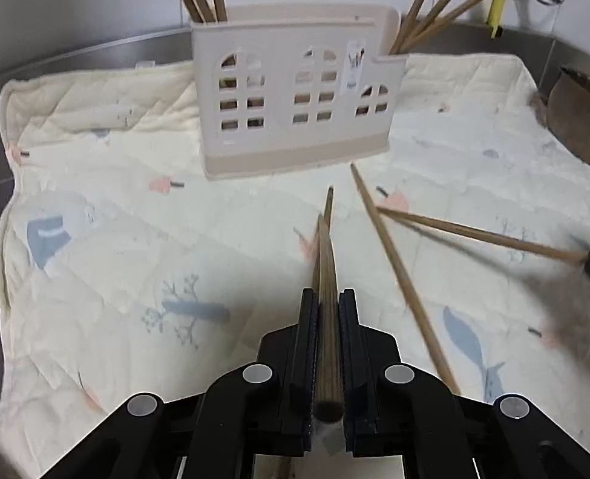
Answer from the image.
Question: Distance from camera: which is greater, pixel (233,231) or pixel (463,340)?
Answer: Pixel (233,231).

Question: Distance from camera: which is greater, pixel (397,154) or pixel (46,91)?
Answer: Pixel (397,154).

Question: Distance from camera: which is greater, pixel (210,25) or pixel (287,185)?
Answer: Pixel (287,185).

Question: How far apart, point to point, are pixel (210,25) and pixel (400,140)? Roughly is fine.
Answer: 0.25m.

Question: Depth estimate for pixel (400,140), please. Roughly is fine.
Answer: 0.39m.

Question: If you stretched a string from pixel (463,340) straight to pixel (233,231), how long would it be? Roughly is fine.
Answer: 0.19m.

